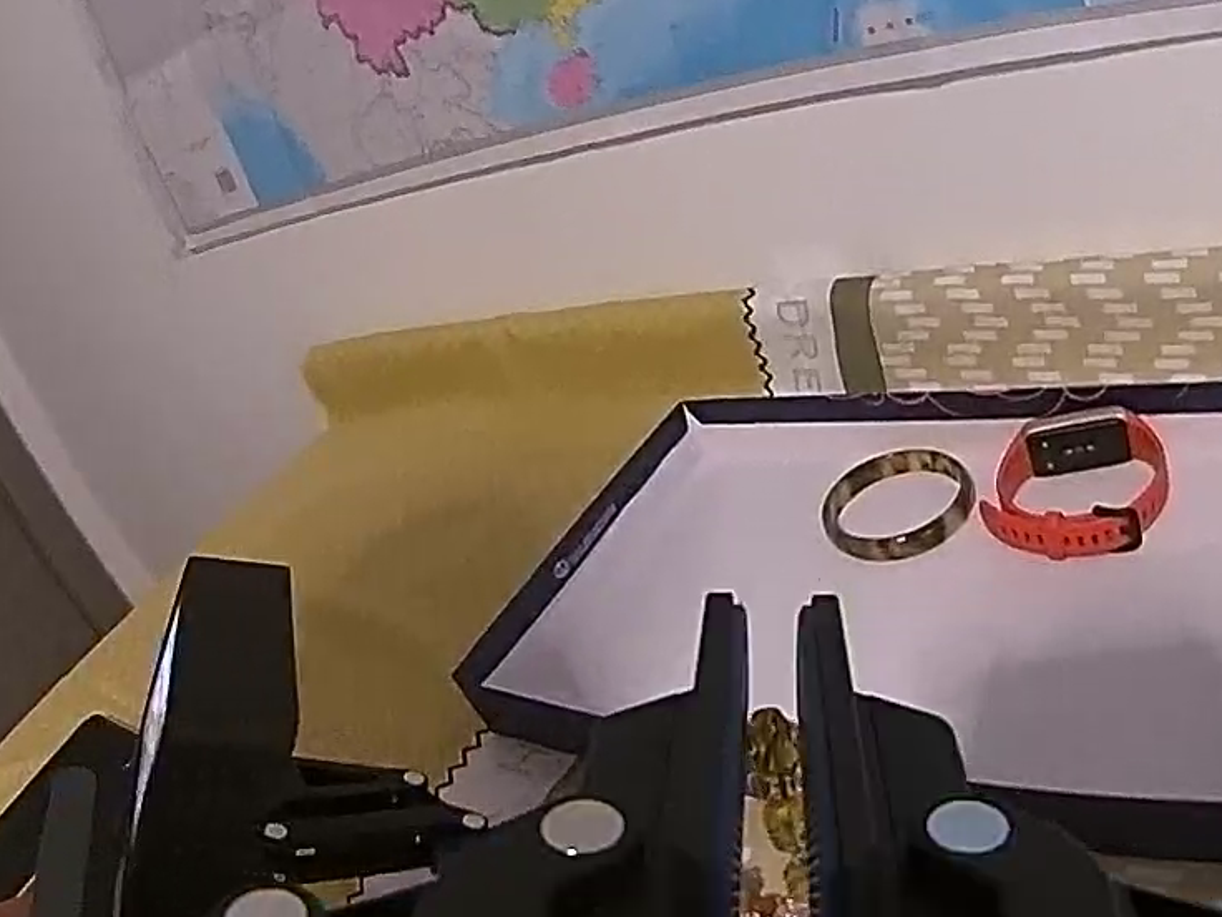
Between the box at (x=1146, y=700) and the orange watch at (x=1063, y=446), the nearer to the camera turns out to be the box.
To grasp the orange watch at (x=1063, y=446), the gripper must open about 6.9 centimetres.
